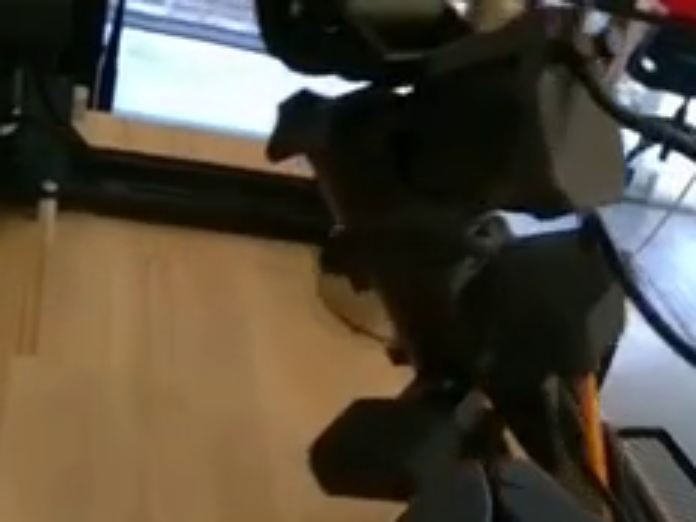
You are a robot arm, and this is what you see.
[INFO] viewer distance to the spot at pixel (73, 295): 589 mm
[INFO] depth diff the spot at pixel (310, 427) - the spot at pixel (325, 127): 94 mm
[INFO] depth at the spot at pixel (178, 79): 3196 mm
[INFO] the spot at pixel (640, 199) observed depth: 3436 mm
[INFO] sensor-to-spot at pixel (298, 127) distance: 451 mm
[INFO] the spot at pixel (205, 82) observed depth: 3232 mm
